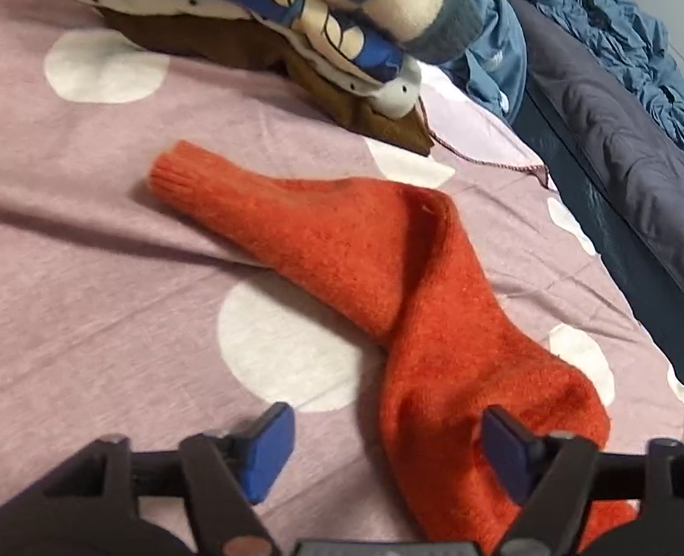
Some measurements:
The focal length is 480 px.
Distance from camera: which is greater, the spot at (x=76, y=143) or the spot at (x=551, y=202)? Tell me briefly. the spot at (x=551, y=202)
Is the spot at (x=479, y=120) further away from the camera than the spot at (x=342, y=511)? Yes.
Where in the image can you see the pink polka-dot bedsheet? (x=30, y=245)
